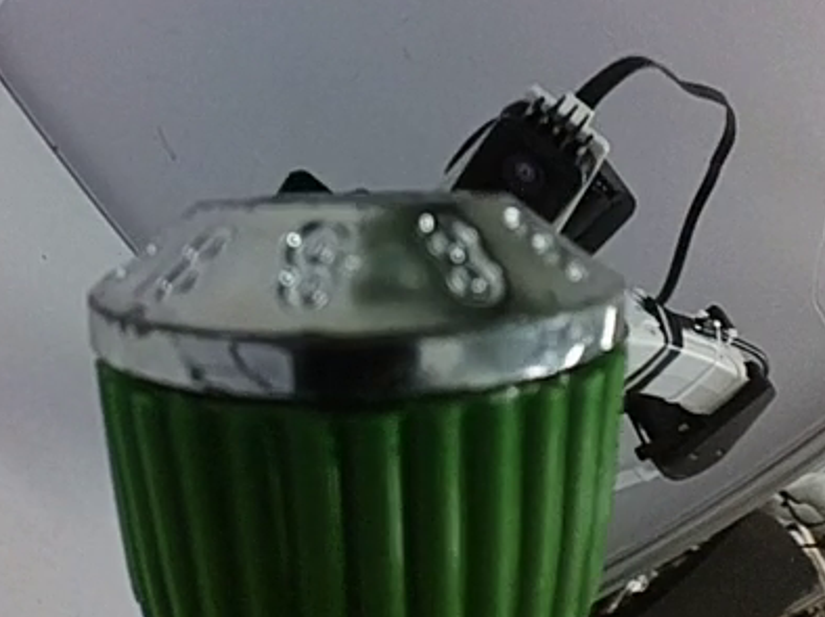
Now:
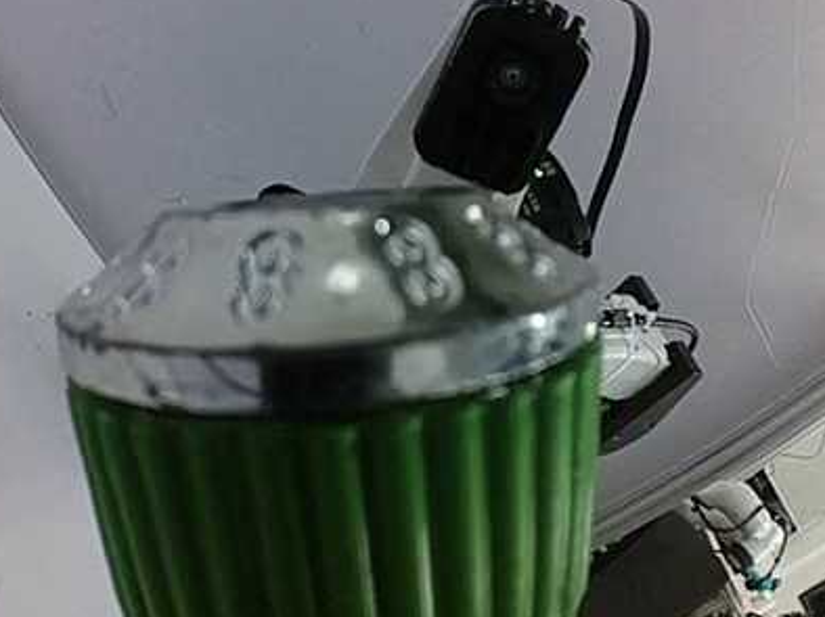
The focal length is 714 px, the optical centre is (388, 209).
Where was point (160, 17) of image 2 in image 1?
[208, 59]
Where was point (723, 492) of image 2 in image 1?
[811, 485]
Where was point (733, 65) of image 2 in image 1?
[781, 60]
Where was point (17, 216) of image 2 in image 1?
[84, 262]
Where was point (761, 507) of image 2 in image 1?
out of view
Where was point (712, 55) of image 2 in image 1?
[759, 51]
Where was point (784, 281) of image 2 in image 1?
out of view
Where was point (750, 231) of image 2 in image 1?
[811, 227]
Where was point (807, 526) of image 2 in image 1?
out of view
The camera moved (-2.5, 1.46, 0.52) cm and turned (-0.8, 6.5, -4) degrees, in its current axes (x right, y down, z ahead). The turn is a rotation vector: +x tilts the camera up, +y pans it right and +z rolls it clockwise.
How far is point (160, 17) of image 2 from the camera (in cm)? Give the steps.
Match in image 1: (208, 59)
Lens distortion: too large to triangulate
Estimated depth ≈ 72.7 cm
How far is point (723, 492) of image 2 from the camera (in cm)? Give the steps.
Match in image 1: (811, 485)
Lens distortion: too large to triangulate
Estimated depth ≈ 183.1 cm
